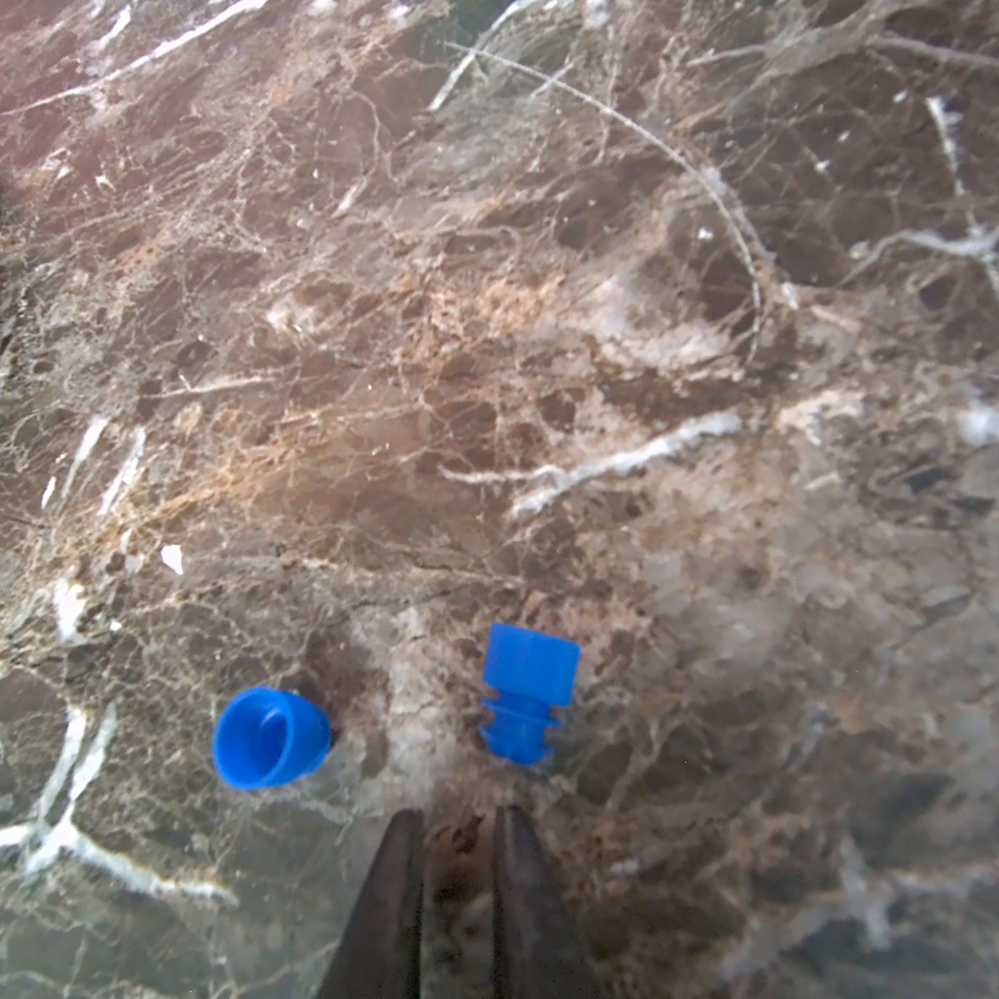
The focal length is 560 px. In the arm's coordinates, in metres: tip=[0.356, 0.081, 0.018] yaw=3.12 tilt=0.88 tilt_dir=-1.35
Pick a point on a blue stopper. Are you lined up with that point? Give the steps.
Blue stopper: pixel (258, 737)
Spot straight below the gripper: (465, 829)
Error right in the picture ≈ -0.036 m
Error up in the picture ≈ 0.013 m
Picture right, in the arm's axes = (cos(yaw), sin(yaw)) = (cos(3.12), sin(3.12)) = (-1.000, 0.022)
Picture up, in the arm's axes = (-sin(yaw), cos(yaw)) = (-0.022, -1.000)
Move = error right × picture right + error up × picture up = -0.036 × (-1.000, 0.022) + 0.013 × (-0.022, -1.000) = (0.036, -0.014) m
Target = tip + move = (0.356, 0.081) + (0.036, -0.014) = (0.392, 0.067) m
Length of the move = √(0.036² + (-0.014)²) = 0.039 m
Lined up (within 0.02 m)? 0.039 ≥ 0.02, so no
